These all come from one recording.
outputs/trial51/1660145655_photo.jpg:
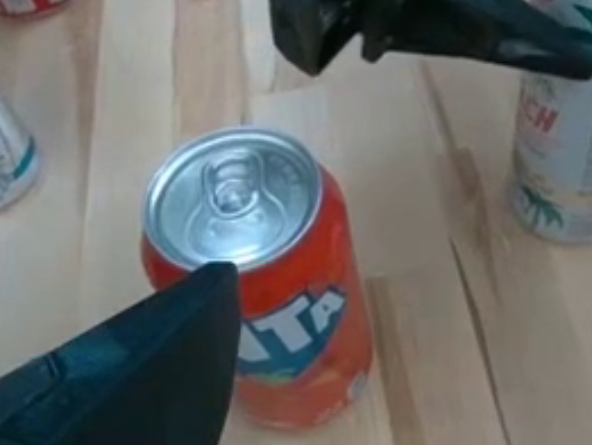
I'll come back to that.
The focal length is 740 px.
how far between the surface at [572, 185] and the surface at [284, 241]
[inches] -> Roughly 5.6 in.
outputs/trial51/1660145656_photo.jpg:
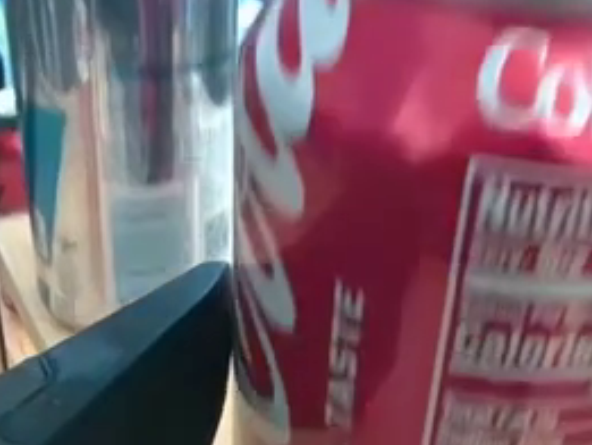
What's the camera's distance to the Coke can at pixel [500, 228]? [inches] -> Roughly 2.4 in from the viewpoint.
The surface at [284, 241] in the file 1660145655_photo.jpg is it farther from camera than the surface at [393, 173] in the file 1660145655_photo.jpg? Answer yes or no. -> no
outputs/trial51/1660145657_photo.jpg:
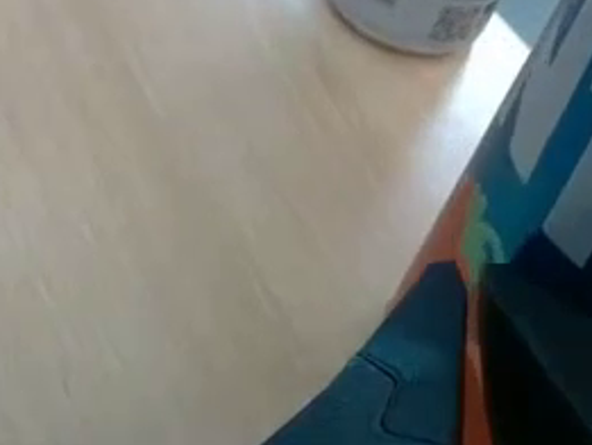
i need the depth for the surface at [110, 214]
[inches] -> 7.0 in.
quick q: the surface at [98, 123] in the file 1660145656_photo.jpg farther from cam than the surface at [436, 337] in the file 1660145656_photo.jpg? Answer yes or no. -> yes
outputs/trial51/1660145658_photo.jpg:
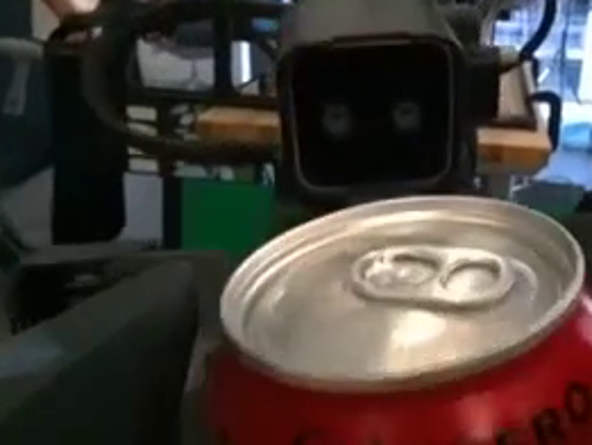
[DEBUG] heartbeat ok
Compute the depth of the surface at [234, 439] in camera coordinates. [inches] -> Somewhere near 4.2 in.
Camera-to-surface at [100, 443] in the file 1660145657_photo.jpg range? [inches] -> Estimated at 5.9 in.
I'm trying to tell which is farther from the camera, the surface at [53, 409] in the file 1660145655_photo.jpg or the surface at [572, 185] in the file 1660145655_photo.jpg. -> It's the surface at [572, 185] in the file 1660145655_photo.jpg.
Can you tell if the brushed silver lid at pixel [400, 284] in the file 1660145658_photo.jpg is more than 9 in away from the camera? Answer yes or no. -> no
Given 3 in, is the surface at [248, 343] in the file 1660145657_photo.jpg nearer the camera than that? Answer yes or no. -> no
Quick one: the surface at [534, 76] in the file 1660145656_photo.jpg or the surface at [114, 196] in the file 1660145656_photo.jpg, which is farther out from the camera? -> It's the surface at [114, 196] in the file 1660145656_photo.jpg.
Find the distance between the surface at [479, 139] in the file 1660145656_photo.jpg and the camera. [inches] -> 2.4 in.
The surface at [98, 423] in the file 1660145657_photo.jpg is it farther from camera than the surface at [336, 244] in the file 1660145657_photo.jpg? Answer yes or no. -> no
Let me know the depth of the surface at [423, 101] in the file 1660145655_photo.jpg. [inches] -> Looks like 15.7 in.
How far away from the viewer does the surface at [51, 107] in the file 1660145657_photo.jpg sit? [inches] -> Depth: 7.5 in.
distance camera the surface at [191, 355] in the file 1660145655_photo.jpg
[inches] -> Somewhere near 3.5 in.
